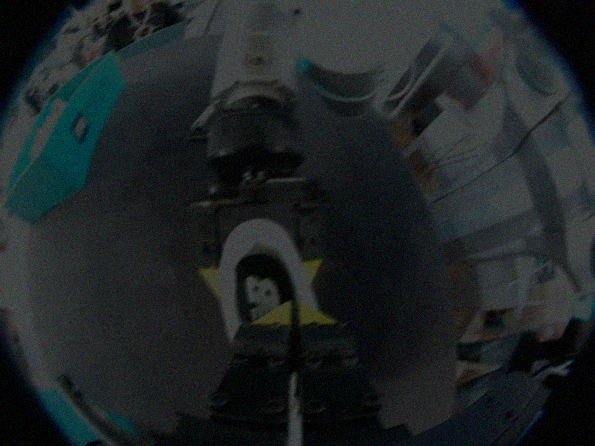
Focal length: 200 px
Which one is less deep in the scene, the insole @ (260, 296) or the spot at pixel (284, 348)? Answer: That would be the spot at pixel (284, 348).
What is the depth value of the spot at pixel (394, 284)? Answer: 26.3 cm.
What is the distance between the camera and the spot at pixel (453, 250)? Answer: I'd say 53.8 cm.
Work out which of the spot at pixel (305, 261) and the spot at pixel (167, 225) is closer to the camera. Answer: Pretty sure it's the spot at pixel (305, 261).
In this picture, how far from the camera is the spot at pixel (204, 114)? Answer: It's 17.5 cm away.
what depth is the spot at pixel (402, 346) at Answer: It's roughly 23.6 cm from the lens.
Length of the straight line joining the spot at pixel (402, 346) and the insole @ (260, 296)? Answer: I get 24.3 cm.
